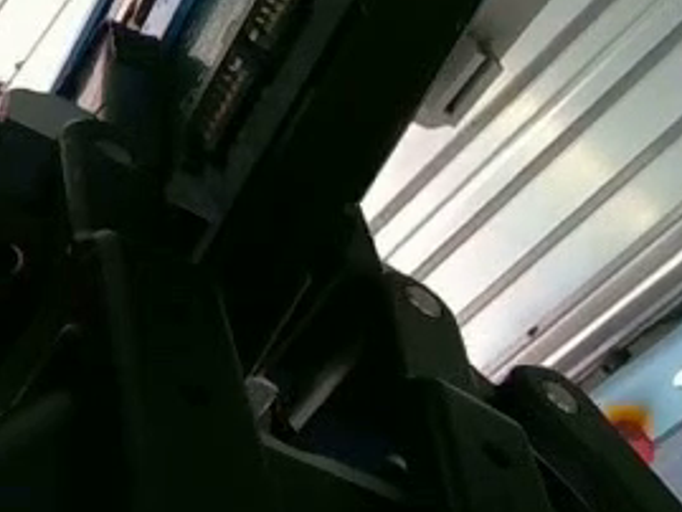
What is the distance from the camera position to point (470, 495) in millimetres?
93

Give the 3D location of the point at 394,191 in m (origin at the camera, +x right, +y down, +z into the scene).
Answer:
(0.025, -0.033, 0.525)

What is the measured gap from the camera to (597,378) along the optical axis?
1.918ft

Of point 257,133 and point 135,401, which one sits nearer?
point 135,401

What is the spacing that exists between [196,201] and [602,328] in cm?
50.5

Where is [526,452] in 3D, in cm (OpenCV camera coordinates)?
(1.7, 1.9, 10.4)

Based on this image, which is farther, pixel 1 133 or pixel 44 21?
pixel 44 21

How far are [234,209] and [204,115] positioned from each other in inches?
0.48

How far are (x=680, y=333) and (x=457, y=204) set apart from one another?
131 millimetres

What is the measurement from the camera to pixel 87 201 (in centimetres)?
10.2

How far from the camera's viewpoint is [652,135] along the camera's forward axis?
52.4 centimetres

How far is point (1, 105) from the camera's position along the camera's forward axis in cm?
11.8

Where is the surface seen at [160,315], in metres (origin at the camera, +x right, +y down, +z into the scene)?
(-0.016, 0.005, 0.089)

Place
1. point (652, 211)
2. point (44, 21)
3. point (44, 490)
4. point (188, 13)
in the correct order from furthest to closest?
point (652, 211) > point (44, 21) > point (188, 13) > point (44, 490)

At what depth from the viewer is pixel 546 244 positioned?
0.56m

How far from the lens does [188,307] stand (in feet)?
0.30

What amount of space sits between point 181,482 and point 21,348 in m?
0.03

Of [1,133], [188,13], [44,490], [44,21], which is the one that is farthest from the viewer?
[44,21]

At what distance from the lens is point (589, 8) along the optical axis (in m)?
0.48

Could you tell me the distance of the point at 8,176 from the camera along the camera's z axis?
10.9 cm

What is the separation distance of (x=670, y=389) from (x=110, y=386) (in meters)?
0.53

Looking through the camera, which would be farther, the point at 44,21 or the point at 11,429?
the point at 44,21

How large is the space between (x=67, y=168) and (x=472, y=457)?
0.167ft
